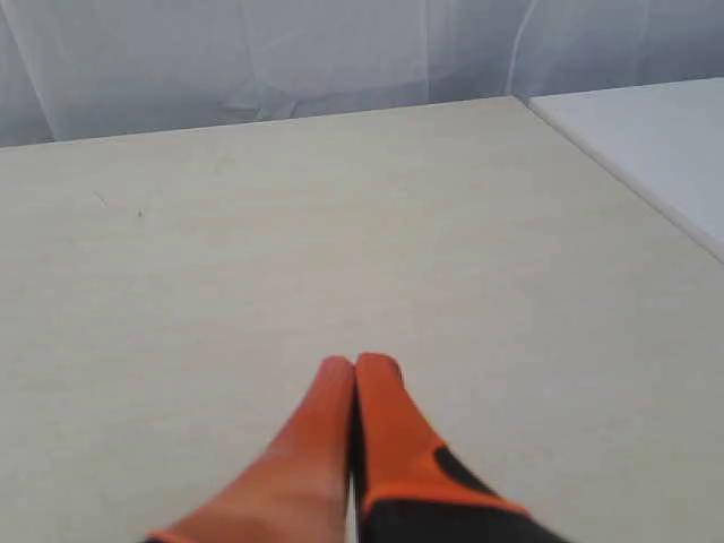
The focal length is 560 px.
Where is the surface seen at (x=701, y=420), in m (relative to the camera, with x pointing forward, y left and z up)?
(0.305, -0.185, -0.094)

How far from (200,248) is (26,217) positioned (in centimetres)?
16.9

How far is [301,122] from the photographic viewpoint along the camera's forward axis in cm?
64.3

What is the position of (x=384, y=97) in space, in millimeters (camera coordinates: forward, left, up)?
(709, -30, 191)

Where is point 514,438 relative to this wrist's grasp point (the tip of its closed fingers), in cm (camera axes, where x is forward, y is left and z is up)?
(17.9, -8.2, -7.0)

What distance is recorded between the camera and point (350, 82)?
0.689 meters

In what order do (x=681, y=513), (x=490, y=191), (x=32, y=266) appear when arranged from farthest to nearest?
(x=490, y=191) > (x=32, y=266) > (x=681, y=513)

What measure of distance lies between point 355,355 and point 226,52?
445 mm

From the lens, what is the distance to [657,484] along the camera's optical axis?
27.6 cm

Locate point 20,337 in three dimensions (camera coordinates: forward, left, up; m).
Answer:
(0.368, 0.222, -0.059)

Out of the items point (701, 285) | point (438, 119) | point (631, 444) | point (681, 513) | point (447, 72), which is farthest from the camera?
point (447, 72)

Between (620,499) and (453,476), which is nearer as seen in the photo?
(453,476)

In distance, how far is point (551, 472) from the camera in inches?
11.12

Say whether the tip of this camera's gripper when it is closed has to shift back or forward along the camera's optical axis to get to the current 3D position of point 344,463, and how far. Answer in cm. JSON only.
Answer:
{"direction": "back", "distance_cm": 4.0}

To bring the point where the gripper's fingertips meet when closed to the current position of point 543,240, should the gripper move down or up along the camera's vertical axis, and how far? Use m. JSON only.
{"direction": "up", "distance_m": 0.038}

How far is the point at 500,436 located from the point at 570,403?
0.048 m

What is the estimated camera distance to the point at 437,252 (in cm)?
43.4

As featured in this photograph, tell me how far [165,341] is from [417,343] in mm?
163

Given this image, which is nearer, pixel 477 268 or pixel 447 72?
pixel 477 268

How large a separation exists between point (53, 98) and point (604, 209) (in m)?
0.596

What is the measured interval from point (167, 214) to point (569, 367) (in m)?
0.345

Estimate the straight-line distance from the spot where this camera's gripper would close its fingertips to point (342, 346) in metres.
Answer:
0.237

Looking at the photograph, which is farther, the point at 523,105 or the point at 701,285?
the point at 523,105

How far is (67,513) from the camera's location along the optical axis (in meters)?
0.272

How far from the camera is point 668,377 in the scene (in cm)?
33.0

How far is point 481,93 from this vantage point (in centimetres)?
73.1

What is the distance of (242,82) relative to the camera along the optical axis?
0.668 meters
